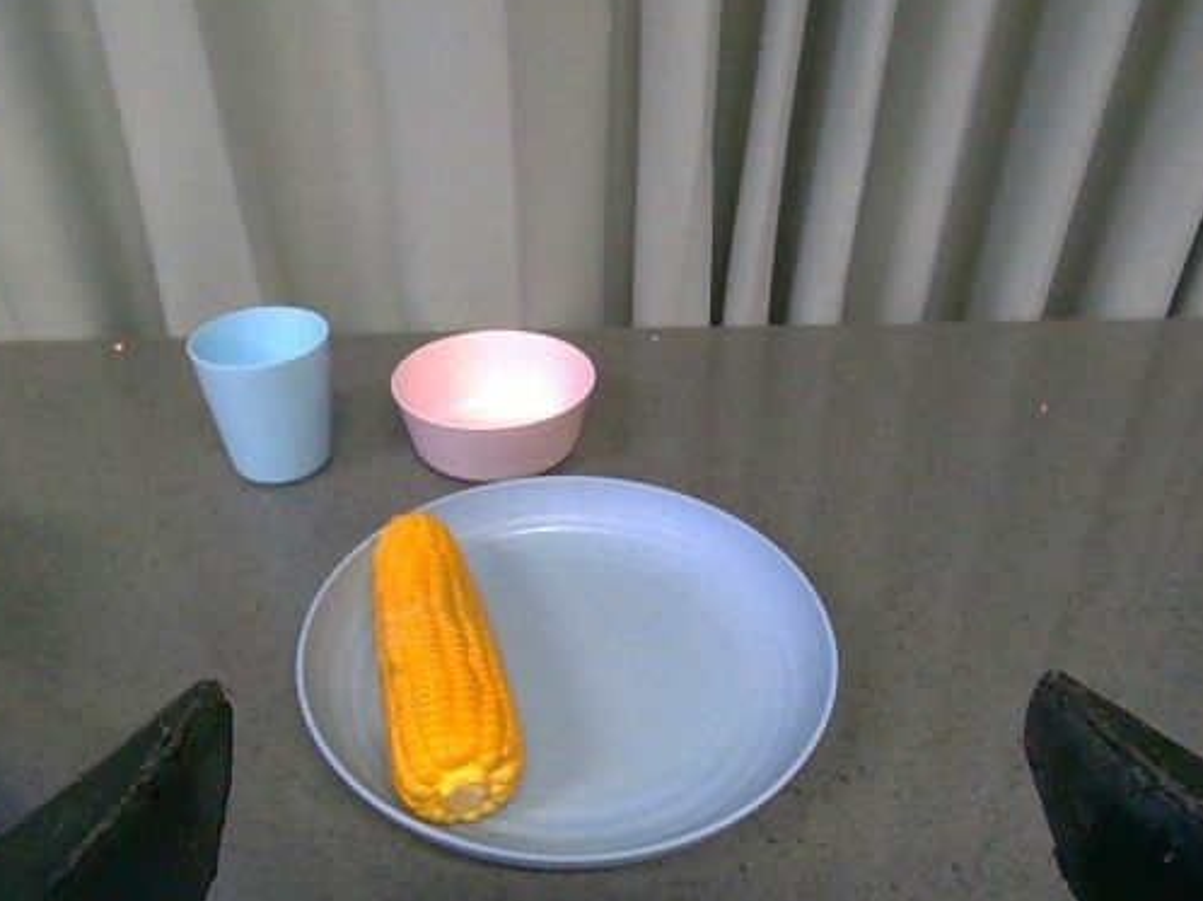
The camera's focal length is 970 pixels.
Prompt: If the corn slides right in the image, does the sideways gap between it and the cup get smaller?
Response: No.

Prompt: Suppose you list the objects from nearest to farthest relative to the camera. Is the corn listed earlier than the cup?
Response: Yes.

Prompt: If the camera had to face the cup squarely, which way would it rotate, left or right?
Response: Left.

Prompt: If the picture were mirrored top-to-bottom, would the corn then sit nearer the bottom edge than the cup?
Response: No.

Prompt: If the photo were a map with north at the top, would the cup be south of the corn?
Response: No.

